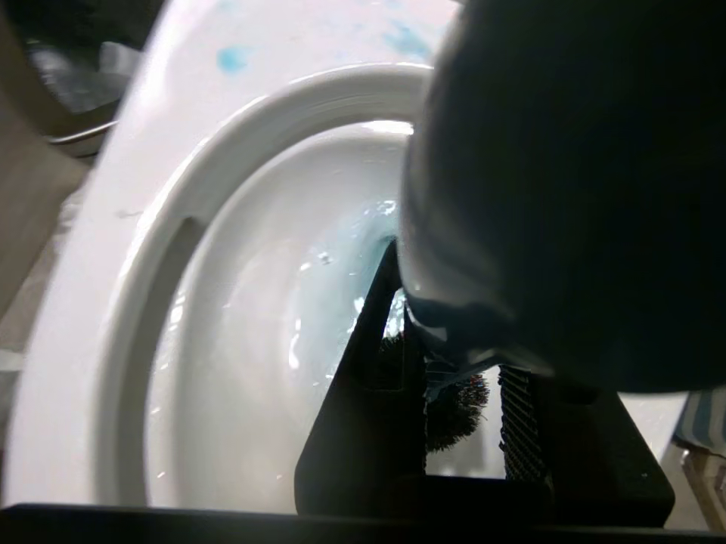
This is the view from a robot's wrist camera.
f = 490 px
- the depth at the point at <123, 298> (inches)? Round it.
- Its depth is about 12 in.
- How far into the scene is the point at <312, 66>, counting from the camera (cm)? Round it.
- The camera is 31 cm from the point at <312, 66>.
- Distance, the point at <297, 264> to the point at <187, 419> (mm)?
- Straight line: 151 mm.
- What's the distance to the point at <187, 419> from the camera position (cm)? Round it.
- 37 cm from the camera.
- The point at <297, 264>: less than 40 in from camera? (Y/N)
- Y.
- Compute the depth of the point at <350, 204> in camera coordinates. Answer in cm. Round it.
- Around 44 cm.
